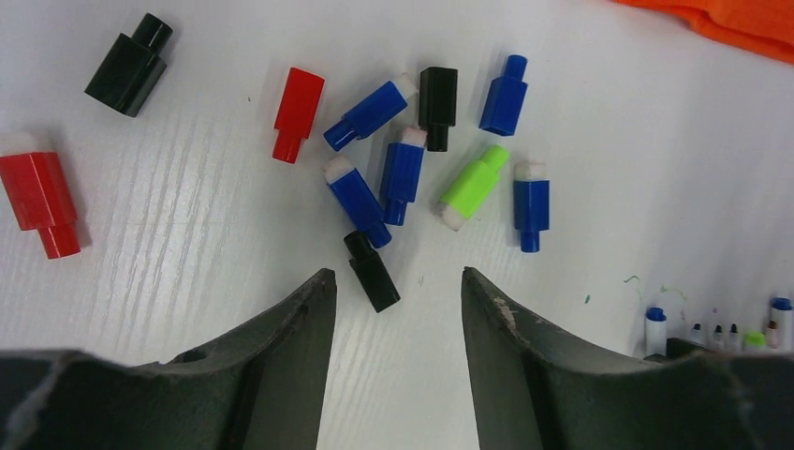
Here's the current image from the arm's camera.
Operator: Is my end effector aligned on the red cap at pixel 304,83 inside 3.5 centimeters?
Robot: no
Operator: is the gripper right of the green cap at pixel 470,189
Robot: no
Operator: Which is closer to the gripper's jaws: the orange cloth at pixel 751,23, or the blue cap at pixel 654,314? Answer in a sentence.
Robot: Of the orange cloth and the blue cap at pixel 654,314, the fingers are closer to the blue cap.
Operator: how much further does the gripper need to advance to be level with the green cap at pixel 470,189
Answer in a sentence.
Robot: The axial distance from the jaws to the green cap at pixel 470,189 is 4.1 centimeters.
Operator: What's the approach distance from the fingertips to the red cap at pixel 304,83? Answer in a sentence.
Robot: In the pointing direction, the distance still to close between the jaws and the red cap at pixel 304,83 is 5.3 centimeters.
